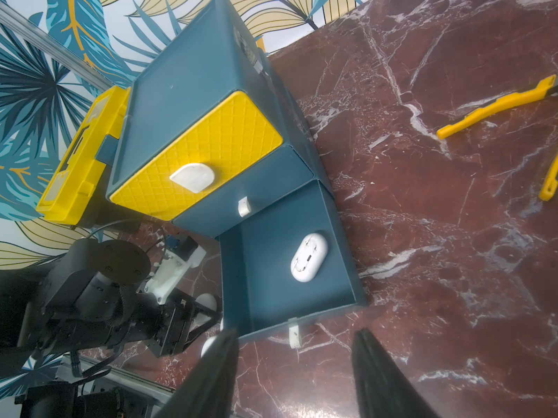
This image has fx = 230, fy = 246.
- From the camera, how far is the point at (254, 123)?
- ~22.1 cm
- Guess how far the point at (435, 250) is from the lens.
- ~26.7 cm
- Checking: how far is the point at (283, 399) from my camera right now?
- ~30.7 cm
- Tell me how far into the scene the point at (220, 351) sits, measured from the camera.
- ~8.1 cm
